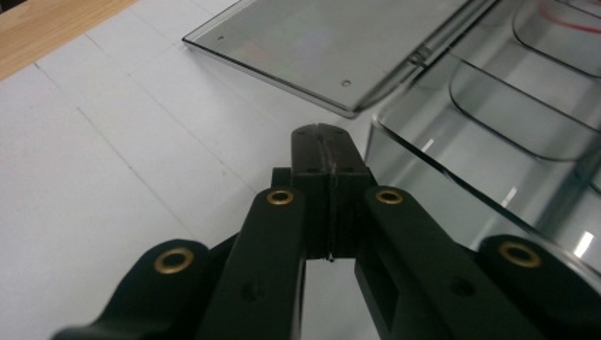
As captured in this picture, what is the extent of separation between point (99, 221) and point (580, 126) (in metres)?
0.213

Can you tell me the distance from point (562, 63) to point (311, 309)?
169 mm

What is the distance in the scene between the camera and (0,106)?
15.9 cm

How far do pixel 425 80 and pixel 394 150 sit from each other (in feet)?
0.151

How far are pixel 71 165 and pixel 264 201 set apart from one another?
11.7cm

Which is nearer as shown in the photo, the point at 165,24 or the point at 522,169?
the point at 522,169

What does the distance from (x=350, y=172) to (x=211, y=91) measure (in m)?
0.100

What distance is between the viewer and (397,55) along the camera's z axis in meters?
0.163

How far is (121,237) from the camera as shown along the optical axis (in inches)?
4.92

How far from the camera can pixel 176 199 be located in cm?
13.2

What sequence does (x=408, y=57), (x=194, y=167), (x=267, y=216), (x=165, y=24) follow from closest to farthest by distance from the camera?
(x=267, y=216), (x=194, y=167), (x=408, y=57), (x=165, y=24)

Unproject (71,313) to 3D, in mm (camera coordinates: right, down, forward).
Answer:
(-85, 53, 113)

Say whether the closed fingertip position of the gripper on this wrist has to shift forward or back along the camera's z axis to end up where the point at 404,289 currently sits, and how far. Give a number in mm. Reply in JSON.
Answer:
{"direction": "back", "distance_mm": 50}

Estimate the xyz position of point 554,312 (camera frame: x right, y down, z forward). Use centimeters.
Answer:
(4.0, 2.2, 4.8)

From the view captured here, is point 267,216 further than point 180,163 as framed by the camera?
No

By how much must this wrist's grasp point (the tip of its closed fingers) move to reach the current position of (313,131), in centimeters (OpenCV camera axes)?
(0.0, -1.1, 1.4)

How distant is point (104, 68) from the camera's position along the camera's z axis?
0.168 metres

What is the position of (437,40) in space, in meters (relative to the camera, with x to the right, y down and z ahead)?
(0.074, -0.071, 0.166)

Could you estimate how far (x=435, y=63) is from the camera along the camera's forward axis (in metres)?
0.159

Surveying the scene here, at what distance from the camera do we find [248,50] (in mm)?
170

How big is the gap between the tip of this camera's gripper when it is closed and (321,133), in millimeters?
14

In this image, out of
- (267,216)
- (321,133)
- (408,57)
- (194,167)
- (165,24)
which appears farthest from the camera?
(165,24)

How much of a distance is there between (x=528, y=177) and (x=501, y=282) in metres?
0.094

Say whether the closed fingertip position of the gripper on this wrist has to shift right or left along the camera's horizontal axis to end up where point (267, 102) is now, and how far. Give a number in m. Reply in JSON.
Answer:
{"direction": "left", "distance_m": 0.021}

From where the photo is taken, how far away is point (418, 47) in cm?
16.4

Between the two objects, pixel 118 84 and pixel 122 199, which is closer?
pixel 122 199

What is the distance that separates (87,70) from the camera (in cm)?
16.9
